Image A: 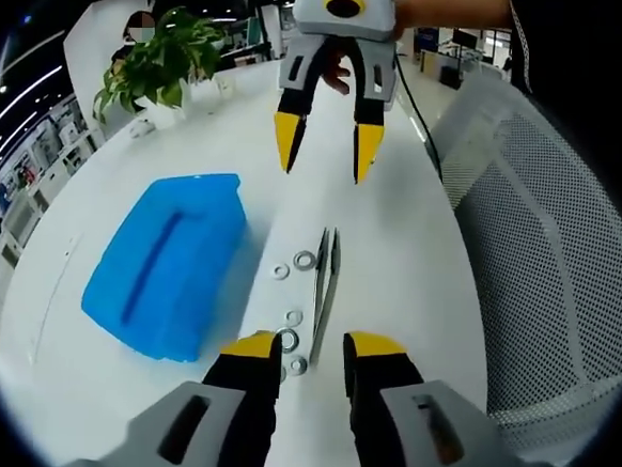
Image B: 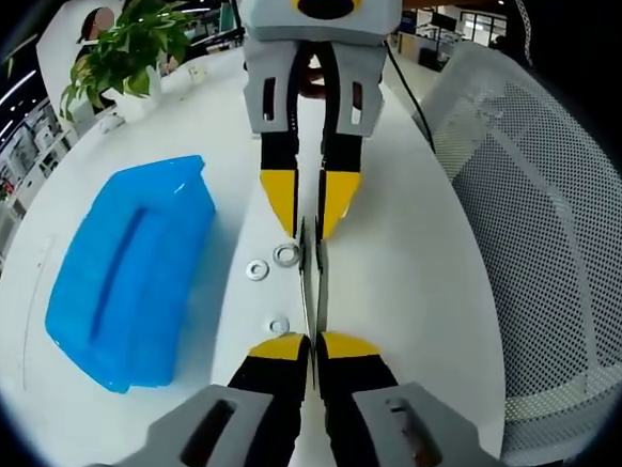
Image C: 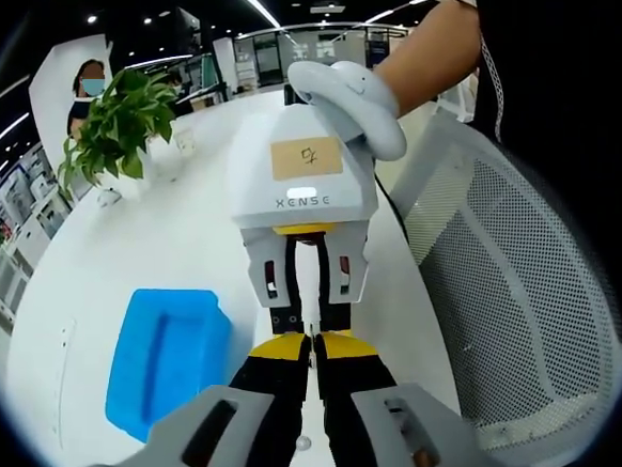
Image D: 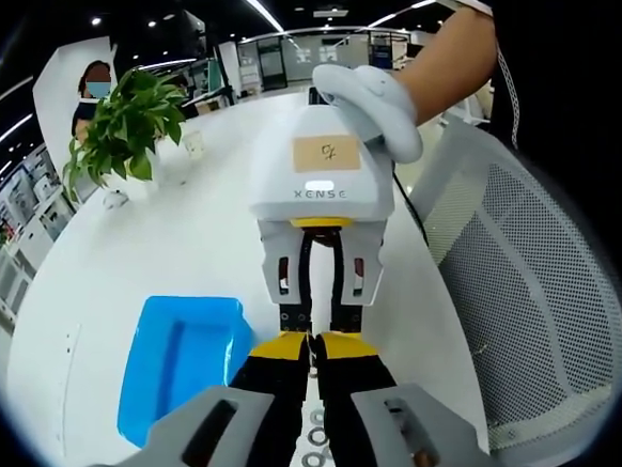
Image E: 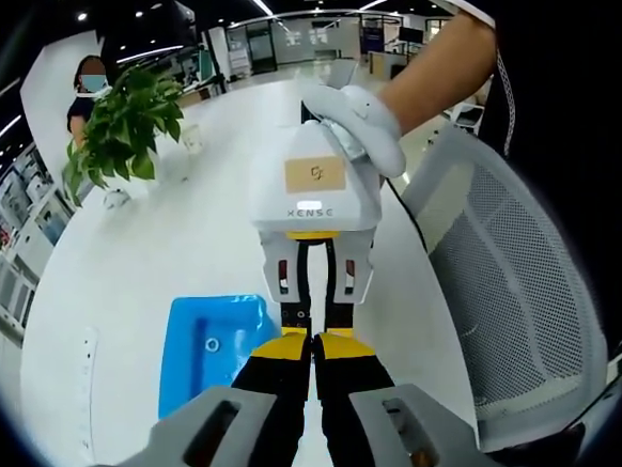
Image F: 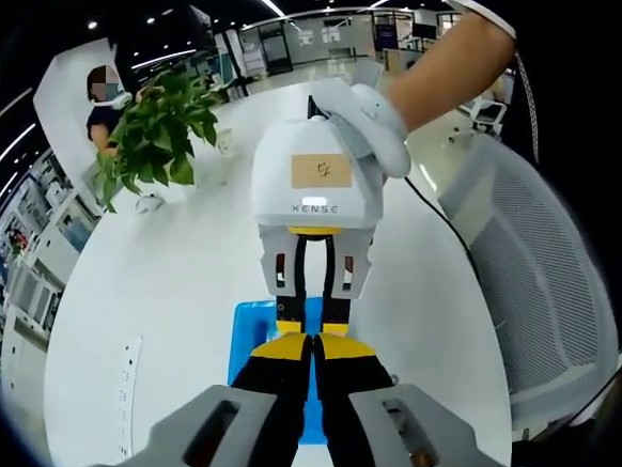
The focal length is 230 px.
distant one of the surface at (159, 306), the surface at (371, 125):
The surface at (159, 306).
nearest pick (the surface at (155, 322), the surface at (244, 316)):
The surface at (244, 316).
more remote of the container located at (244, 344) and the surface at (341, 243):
The container located at (244, 344).
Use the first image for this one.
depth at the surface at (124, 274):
0.17 m.
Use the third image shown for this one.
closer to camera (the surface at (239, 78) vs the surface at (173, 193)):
The surface at (173, 193).
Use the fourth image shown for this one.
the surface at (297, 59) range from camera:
4.74 m.
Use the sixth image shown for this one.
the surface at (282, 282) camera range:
0.17 m.
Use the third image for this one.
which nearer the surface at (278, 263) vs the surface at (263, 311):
The surface at (278, 263).
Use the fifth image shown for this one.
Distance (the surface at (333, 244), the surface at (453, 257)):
0.26 m.
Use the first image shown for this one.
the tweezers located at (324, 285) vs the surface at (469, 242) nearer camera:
The tweezers located at (324, 285).
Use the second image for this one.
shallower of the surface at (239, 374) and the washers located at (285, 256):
The surface at (239, 374).
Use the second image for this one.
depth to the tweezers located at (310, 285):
0.14 m.
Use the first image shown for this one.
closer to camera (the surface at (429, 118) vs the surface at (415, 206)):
The surface at (415, 206).
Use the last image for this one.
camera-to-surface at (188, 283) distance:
0.37 m.
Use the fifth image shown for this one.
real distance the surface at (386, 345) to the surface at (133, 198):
0.71 m.
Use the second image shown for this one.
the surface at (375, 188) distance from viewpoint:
0.19 m.
